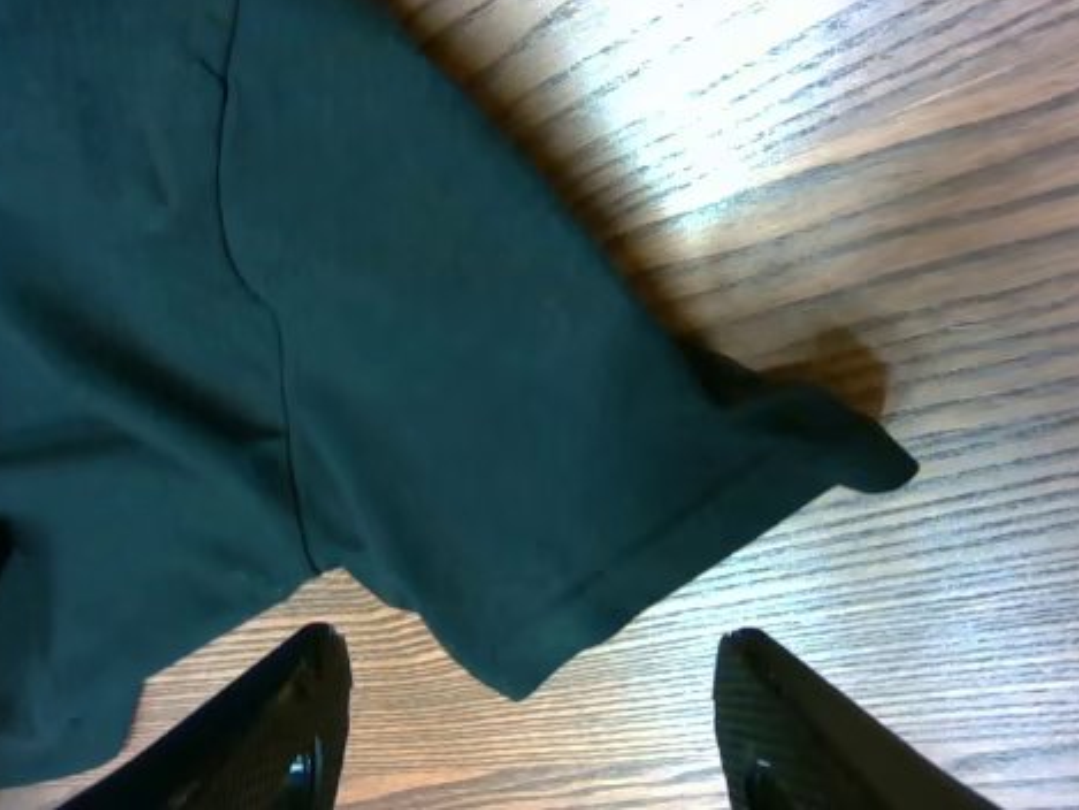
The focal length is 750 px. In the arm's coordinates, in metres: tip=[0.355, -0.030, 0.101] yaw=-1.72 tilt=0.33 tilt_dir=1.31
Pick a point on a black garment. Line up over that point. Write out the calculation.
Black garment: at (226, 334)
Going straight down, the gripper lands at: (664, 384)
Gap right in the picture ~ -0.132 m
Gap up in the picture ~ -0.002 m
Picture right, in the arm's axes = (cos(yaw), sin(yaw)) = (cos(-1.72), sin(-1.72)) = (-0.149, -0.989)
Picture up, in the arm's axes = (-sin(yaw), cos(yaw)) = (0.989, -0.149)
Move = gap right * picture right + gap up * picture up = -0.132 * (-0.149, -0.989) + (-0.002) * (0.989, -0.149) = (0.018, 0.131) m
Target = tip + move = (0.355, -0.030) + (0.018, 0.131) = (0.373, 0.101) m
Distance to move = sqrt(0.018**2 + 0.131**2) = 0.132 m
Lined up already (within 0.02 m)? 0.132 >= 0.02, so no
